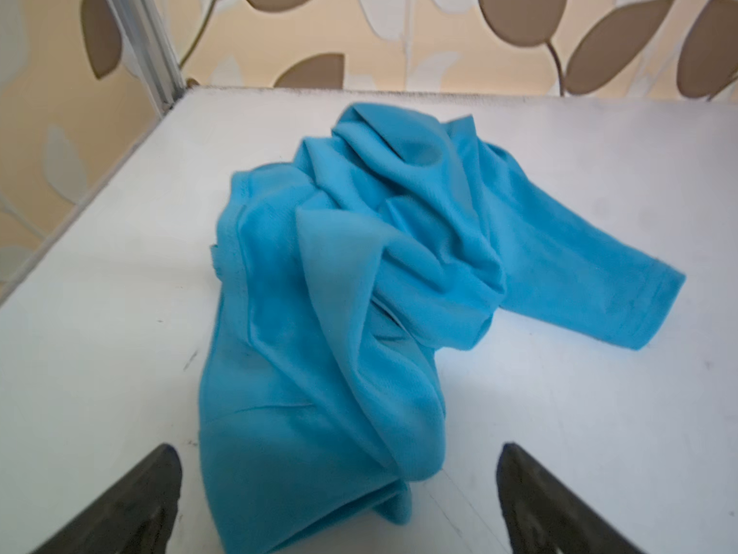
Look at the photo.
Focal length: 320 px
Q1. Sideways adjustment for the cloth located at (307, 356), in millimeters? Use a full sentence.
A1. The lateral move that lines the hand up with the cloth located at (307, 356) is 14 millimetres left.

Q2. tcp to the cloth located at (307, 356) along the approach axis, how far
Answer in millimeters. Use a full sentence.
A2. Projected onto the approach axis, the distance from the fingertips to the cloth located at (307, 356) comes to 57 millimetres.

